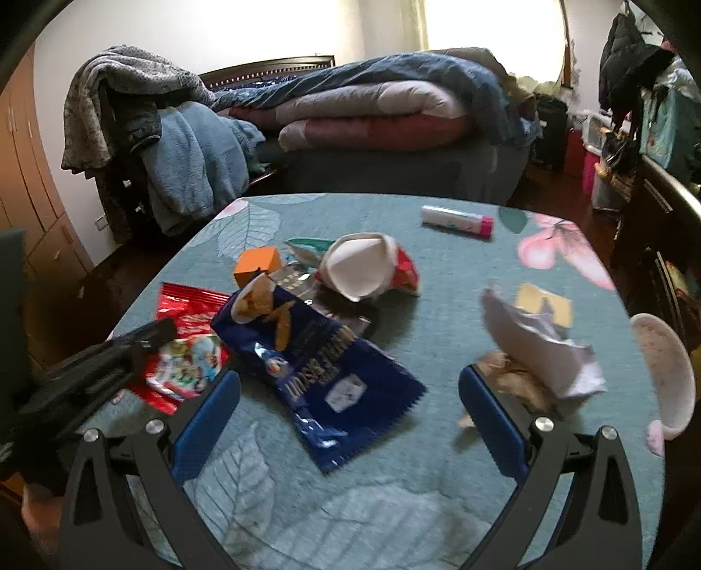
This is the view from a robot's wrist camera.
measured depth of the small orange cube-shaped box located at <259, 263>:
22.6 centimetres
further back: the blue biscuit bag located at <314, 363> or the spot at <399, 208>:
the spot at <399, 208>
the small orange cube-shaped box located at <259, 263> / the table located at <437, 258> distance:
17.0 centimetres
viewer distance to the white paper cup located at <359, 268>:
18.0 centimetres
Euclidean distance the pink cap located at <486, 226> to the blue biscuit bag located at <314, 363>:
23.6 centimetres
